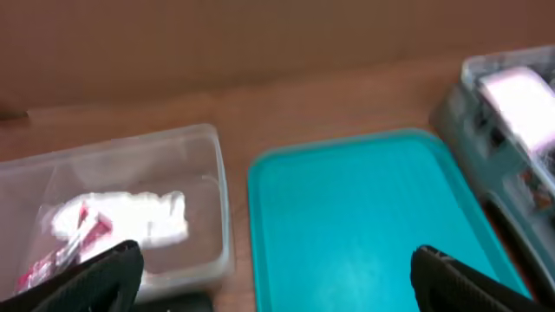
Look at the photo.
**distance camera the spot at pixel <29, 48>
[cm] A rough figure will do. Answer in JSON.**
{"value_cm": 45}

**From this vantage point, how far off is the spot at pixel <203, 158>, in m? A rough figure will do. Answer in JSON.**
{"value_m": 0.41}

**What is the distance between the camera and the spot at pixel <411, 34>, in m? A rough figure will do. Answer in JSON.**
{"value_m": 0.51}

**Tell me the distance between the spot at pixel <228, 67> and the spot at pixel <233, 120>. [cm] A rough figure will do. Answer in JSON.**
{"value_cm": 10}

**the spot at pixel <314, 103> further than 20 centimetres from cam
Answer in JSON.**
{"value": true}

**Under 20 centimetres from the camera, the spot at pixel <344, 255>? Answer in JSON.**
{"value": false}

